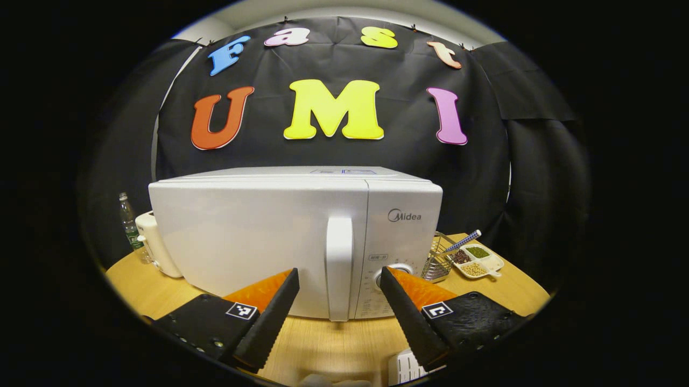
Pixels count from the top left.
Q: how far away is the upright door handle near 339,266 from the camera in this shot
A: around 12.8 centimeters
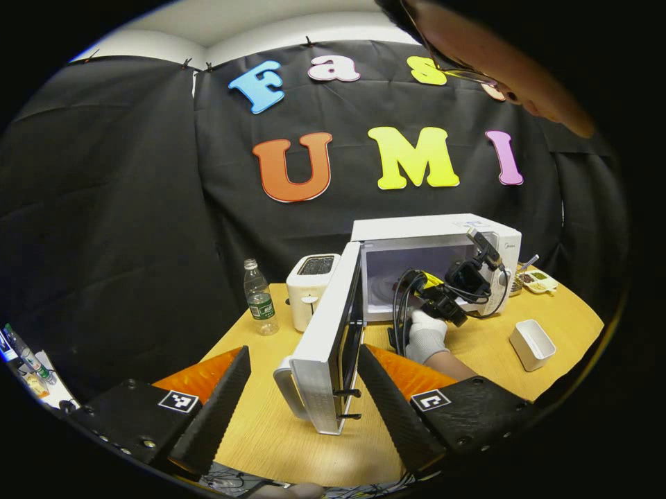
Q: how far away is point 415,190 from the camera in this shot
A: around 78.2 centimeters
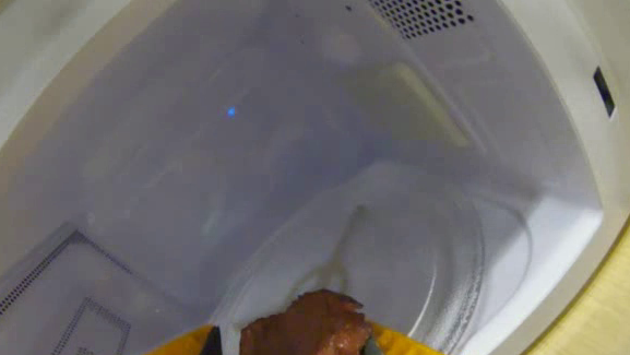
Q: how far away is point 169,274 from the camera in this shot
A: around 34.5 centimeters
